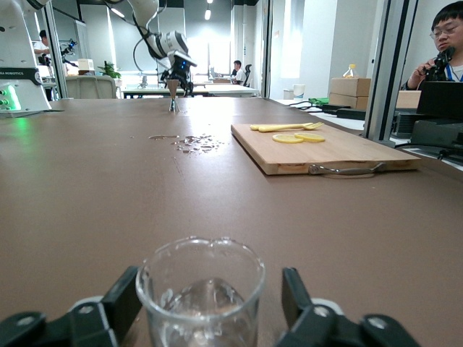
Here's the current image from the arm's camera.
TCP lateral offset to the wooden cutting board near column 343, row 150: right: 193mm
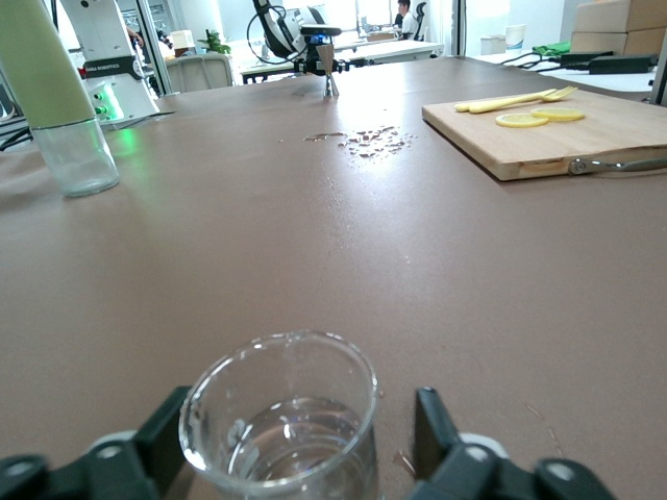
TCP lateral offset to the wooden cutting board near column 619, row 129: right: 297mm
